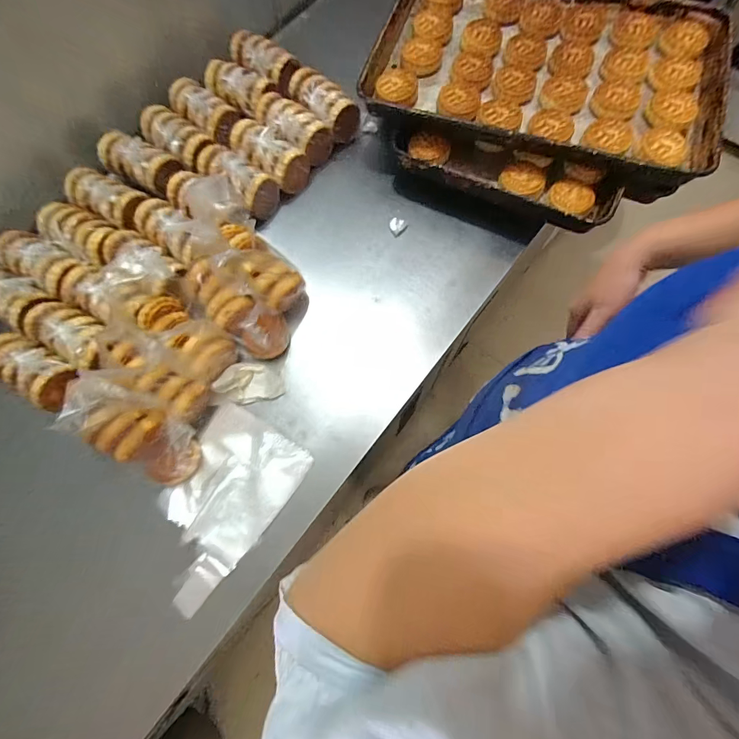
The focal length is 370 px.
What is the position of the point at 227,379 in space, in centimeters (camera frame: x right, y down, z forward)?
(-23.2, 1.6, 60.4)

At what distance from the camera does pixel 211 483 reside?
57.8 cm

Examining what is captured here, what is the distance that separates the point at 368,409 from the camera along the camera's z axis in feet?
2.071

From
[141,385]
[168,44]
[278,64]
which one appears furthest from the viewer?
[168,44]

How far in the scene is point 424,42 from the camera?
68.8 cm

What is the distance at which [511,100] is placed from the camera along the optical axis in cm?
66.0

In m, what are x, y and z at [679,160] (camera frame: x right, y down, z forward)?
(0.499, -0.336, 0.596)

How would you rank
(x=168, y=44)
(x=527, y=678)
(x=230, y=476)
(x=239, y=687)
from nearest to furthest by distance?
(x=527, y=678) < (x=230, y=476) < (x=168, y=44) < (x=239, y=687)

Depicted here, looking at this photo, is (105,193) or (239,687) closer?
(105,193)

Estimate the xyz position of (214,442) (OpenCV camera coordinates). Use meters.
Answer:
(-0.249, 0.117, 0.596)

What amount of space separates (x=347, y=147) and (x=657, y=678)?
885 mm

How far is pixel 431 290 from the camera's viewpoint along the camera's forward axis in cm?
67.7

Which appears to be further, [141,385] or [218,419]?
[218,419]

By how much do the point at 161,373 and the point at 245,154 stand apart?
17.15 inches

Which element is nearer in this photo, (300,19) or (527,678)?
(527,678)

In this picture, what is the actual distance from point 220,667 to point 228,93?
5.119 ft

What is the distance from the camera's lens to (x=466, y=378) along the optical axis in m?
1.438

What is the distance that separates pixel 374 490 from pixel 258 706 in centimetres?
77.9

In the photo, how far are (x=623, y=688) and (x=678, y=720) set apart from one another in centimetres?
1.5

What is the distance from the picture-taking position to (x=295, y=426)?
60.7cm

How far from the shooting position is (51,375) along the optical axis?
0.567m

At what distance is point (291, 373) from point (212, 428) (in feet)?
0.504

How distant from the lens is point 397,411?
0.629 m
